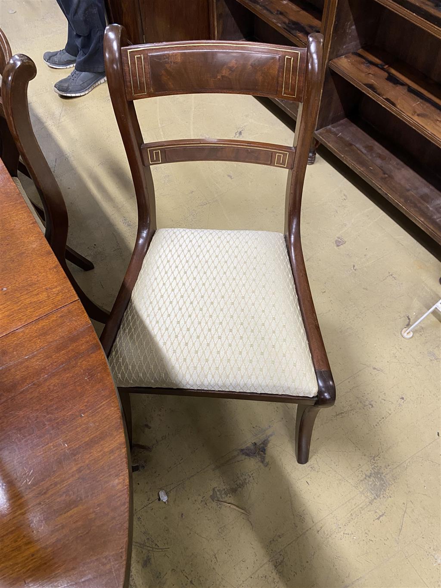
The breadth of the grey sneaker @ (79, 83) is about 12.7 centimetres.
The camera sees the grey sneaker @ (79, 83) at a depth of 275.2 centimetres.
